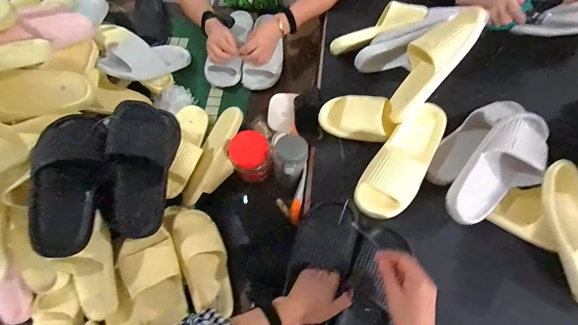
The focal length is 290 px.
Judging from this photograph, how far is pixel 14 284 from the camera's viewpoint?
0.55 metres

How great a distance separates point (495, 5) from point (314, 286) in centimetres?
76.3

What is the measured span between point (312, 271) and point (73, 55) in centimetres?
71.4

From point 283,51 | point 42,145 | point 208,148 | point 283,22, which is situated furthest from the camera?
point 283,51

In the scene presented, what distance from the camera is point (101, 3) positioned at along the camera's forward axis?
2.602 ft

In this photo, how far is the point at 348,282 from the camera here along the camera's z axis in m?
0.51

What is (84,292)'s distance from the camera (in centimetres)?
56.1

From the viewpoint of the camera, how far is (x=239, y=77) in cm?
84.8

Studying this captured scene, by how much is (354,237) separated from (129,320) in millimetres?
485

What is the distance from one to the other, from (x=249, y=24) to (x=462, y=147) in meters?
0.71

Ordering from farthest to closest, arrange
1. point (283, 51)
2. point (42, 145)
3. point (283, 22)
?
1. point (283, 51)
2. point (283, 22)
3. point (42, 145)

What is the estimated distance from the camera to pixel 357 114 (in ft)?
2.02

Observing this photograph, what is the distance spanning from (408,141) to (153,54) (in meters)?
0.66

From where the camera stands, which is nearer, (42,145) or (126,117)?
(42,145)

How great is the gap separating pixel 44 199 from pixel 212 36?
55.3 centimetres

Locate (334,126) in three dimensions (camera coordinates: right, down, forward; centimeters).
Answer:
(9.8, -7.9, 62.3)

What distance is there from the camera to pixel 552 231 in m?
0.50

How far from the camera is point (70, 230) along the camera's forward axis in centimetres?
49.3

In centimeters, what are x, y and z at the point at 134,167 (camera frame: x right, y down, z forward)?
(-30.5, 1.1, 56.5)

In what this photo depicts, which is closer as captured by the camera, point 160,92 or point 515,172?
point 515,172

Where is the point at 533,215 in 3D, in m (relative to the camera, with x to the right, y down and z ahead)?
(0.460, 0.099, 0.538)

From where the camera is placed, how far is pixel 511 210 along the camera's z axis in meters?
0.56
